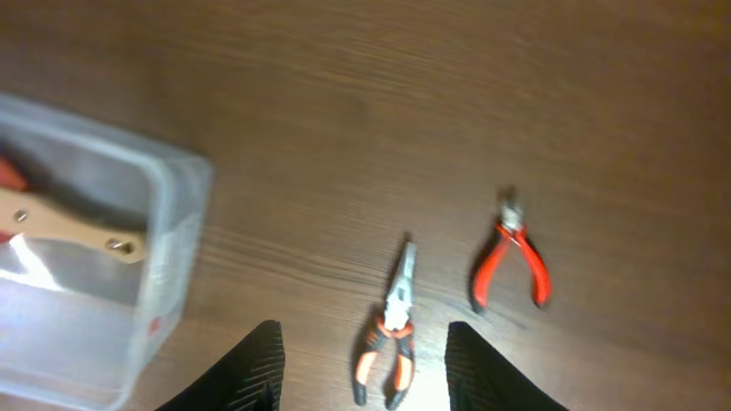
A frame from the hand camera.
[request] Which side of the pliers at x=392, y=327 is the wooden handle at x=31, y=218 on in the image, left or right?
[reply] Left.
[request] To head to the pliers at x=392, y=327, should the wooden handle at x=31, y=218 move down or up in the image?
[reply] Down.
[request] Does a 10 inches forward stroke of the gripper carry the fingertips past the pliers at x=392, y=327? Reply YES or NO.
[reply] YES.
